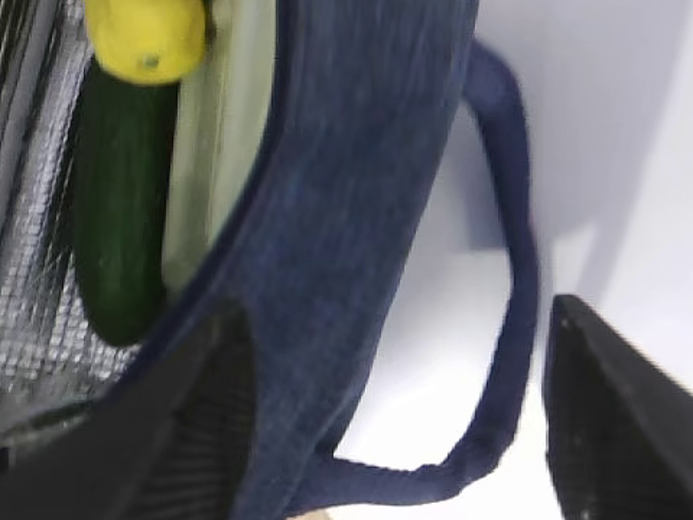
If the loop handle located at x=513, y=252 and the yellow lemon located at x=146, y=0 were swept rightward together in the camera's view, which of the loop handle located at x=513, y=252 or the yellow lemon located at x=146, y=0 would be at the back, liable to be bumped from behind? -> the yellow lemon
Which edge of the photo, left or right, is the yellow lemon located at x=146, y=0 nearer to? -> left
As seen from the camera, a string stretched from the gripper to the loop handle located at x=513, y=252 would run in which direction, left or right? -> right
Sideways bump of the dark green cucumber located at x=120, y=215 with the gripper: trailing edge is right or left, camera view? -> right
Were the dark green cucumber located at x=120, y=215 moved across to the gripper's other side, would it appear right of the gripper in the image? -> yes
